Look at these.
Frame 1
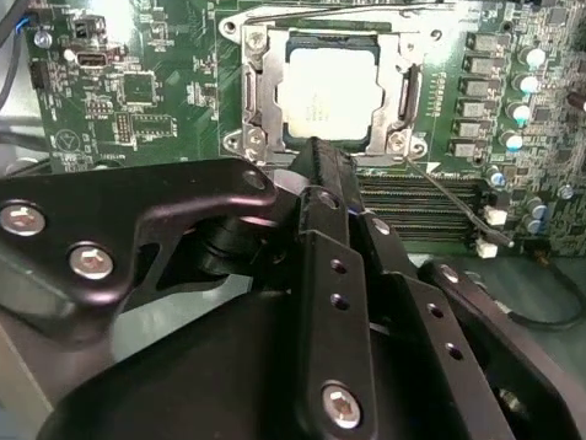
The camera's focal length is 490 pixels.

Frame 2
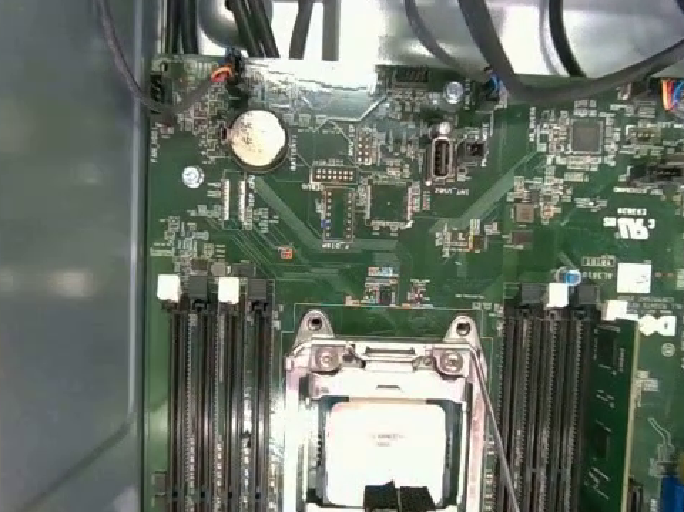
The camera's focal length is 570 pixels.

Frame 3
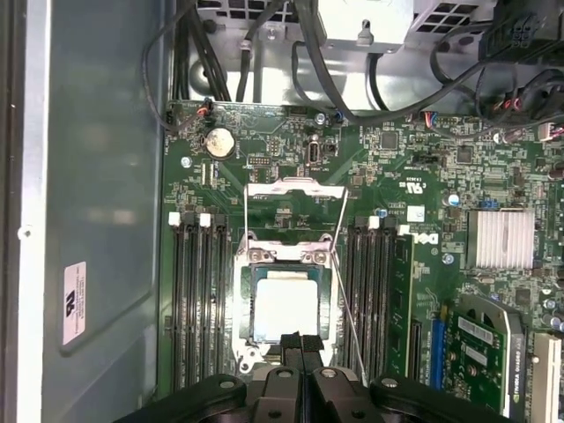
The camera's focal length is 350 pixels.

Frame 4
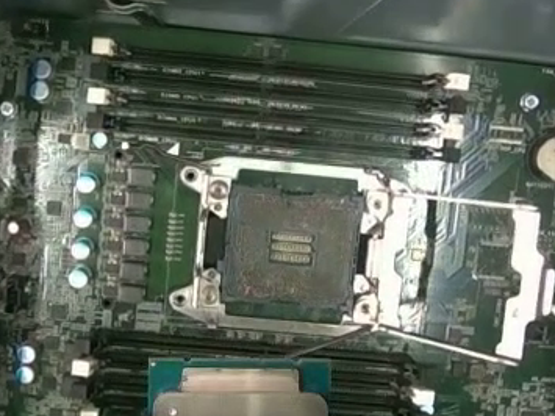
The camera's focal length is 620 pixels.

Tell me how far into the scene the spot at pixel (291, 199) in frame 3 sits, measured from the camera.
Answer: around 256 mm
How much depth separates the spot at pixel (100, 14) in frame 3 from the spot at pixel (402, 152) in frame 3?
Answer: around 108 mm
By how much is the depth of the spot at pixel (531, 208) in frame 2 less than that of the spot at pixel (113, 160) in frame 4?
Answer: 55 mm
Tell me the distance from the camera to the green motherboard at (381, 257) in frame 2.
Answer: around 215 mm
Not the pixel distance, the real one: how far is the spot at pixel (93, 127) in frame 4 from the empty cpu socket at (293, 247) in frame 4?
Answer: around 102 mm
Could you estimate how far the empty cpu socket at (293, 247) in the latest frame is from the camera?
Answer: around 279 mm
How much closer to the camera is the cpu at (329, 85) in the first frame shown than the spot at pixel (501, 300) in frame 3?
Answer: 41 mm
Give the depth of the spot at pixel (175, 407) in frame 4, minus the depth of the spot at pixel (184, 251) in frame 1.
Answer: 36 mm
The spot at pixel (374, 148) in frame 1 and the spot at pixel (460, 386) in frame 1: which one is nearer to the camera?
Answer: the spot at pixel (460, 386) in frame 1
